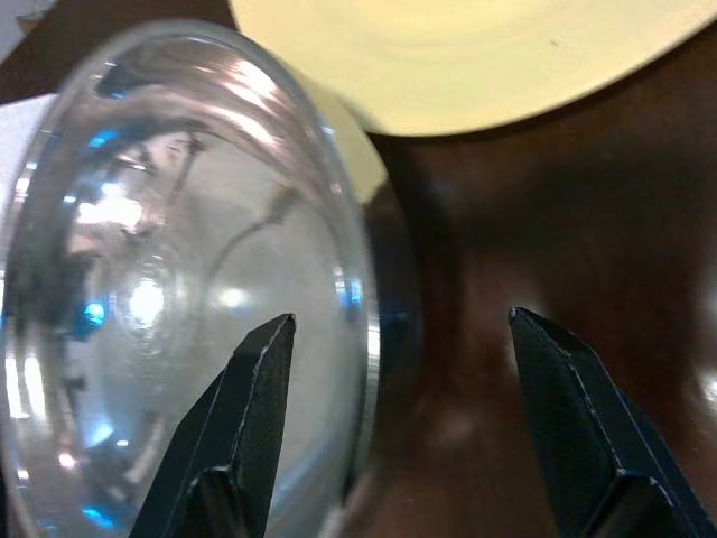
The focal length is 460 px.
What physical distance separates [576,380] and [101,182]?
0.601ft

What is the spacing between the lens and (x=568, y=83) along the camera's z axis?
0.107 metres

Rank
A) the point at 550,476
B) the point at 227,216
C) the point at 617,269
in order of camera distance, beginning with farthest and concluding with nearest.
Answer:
1. the point at 227,216
2. the point at 617,269
3. the point at 550,476

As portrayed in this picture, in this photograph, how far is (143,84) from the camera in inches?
5.91

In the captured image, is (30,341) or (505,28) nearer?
(505,28)

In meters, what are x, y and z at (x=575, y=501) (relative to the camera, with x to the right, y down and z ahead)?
(0.036, 0.039, 0.075)

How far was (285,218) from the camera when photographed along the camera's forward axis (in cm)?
15.1

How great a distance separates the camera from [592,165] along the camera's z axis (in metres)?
0.117

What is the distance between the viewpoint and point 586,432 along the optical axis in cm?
7.2

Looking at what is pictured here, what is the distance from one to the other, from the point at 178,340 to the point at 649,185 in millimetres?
163

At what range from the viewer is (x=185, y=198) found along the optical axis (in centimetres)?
17.6

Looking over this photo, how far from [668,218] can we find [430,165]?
0.064 meters

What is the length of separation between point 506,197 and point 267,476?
94 mm

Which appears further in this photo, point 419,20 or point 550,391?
point 419,20

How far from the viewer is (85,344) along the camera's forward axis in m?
0.193

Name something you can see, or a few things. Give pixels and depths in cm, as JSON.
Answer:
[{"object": "steel bowl", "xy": [168, 281], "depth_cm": 18.2}, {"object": "dark brown worktop", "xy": [527, 201], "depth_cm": 12.5}]

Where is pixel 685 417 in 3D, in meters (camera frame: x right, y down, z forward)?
(0.074, 0.034, 0.104)

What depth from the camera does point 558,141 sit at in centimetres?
12.1
